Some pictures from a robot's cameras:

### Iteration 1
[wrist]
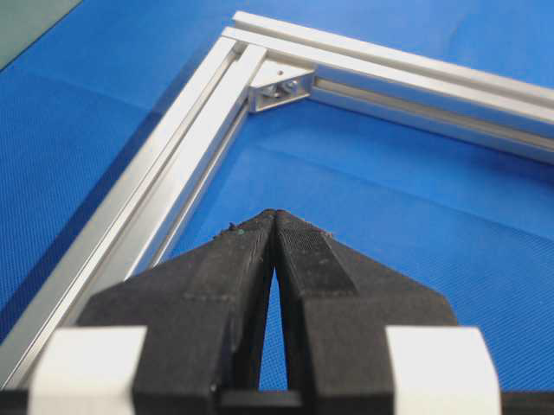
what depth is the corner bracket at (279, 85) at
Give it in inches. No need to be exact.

approximately 12 inches

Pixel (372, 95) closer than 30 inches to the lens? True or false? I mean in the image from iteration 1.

true

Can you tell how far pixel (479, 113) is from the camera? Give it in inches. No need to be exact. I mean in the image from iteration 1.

approximately 12 inches


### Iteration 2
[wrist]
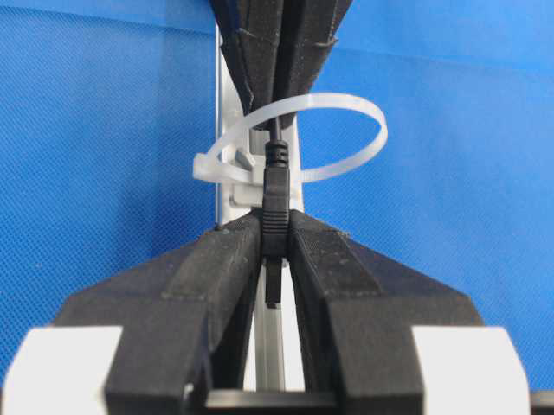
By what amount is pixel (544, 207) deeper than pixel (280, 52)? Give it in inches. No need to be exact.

approximately 4 inches

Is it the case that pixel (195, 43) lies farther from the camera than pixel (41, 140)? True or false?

true

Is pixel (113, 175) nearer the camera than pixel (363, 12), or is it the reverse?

pixel (113, 175)

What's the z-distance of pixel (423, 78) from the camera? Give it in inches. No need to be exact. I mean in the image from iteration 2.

approximately 11 inches

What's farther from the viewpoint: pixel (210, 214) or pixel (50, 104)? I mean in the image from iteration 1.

pixel (50, 104)

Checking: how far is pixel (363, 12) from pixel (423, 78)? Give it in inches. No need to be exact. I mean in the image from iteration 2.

approximately 2 inches

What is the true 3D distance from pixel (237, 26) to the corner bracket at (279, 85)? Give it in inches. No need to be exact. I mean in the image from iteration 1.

approximately 2 inches

